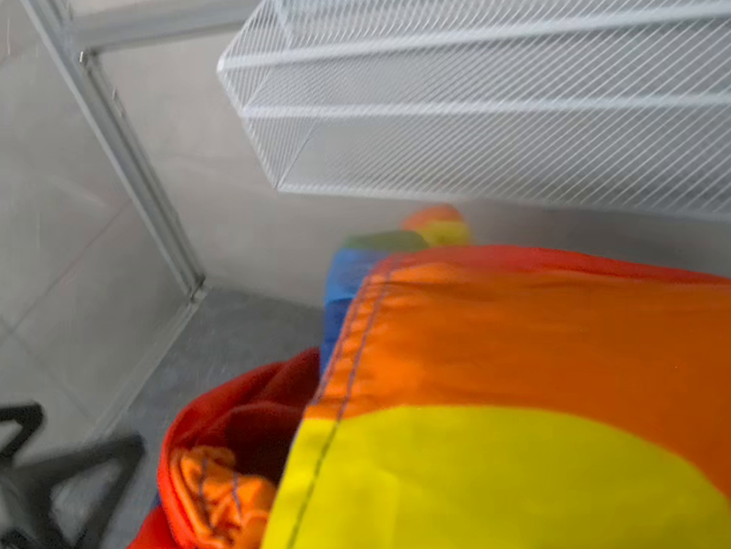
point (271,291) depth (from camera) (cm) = 80.3
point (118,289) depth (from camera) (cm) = 73.4
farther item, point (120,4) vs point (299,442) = point (120,4)
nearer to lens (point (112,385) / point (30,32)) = point (30,32)
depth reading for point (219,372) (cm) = 71.0
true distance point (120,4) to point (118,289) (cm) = 38.6
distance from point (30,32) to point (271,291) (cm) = 47.5
